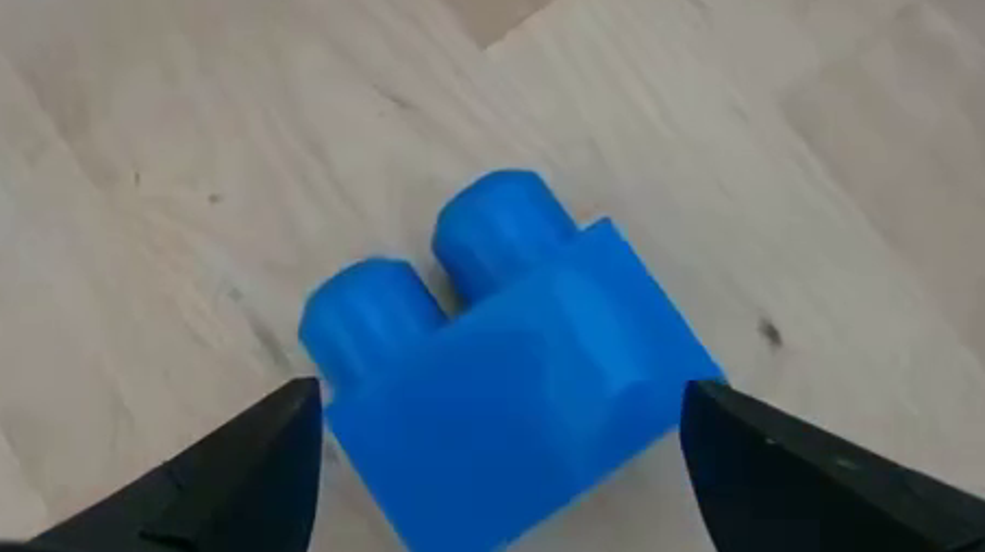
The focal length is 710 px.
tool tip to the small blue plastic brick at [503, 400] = 0.02 m.
